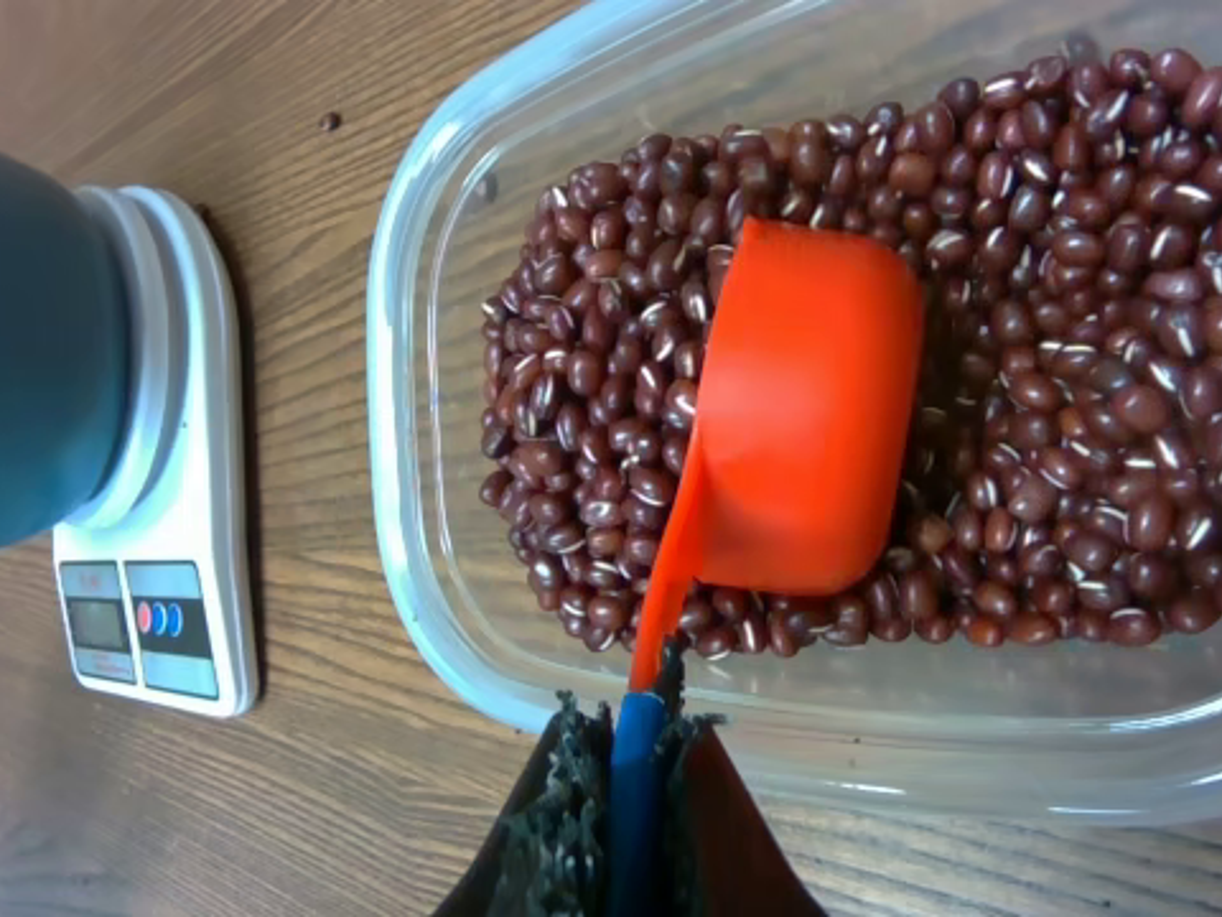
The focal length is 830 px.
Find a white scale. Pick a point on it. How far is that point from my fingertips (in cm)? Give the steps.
Where the fingertips would meet: at (653, 758), depth ≈ 9.5 cm
White scale: at (148, 546), depth ≈ 33.5 cm
Ahead = object depth - fingertip depth = 33.5 - 9.5 = 24.0 cm
Right of the fingertips ≈ -20.7 cm
Down from the fingertips ≈ 0.3 cm
Total distance = √(ahead² + right² + down²) = √(24.0² + (-20.7)² + 0.3²) = 31.7 cm
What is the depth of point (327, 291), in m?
0.303
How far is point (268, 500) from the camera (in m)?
0.325
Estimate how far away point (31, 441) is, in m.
0.276
